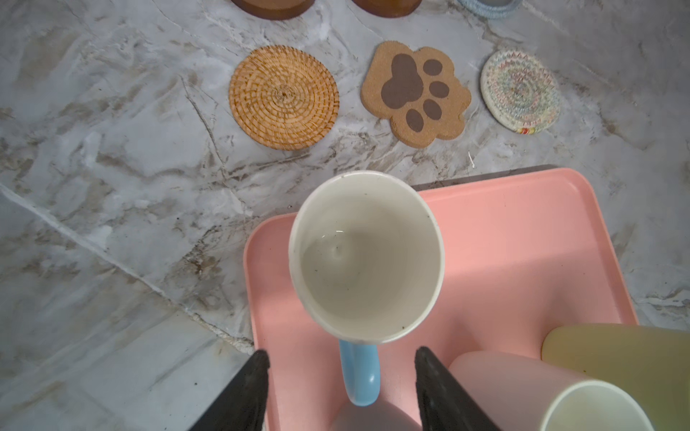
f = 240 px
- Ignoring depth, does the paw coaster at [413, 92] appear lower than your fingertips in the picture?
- no
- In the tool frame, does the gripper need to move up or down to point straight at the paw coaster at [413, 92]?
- up
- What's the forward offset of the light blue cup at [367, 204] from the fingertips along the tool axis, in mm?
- 85 mm
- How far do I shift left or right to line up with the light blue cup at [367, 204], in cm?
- right by 1.8 cm
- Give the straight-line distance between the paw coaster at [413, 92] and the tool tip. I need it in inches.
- 10.3 in
